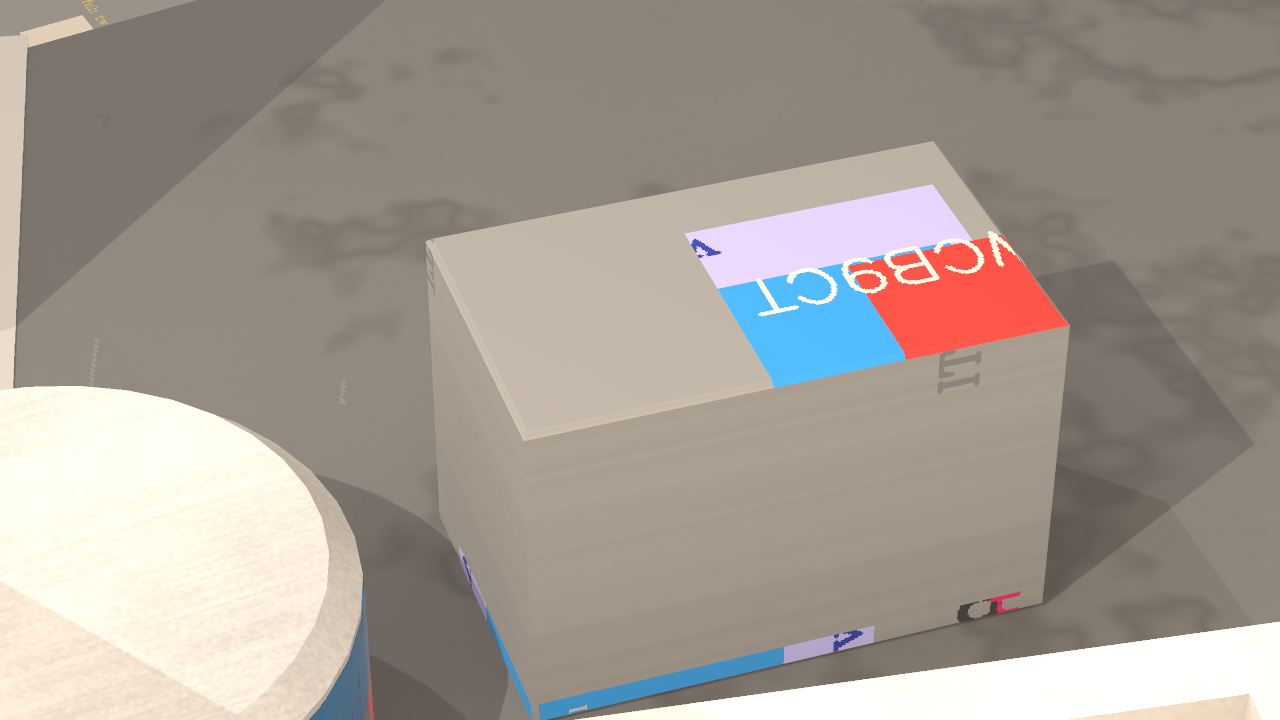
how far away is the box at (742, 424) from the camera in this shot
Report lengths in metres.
0.417 m.
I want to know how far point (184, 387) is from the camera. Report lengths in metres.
0.495 m.
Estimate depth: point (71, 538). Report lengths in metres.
0.413 m.
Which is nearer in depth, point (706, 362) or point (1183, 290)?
Point (706, 362).
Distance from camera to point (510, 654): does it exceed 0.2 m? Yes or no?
Yes.
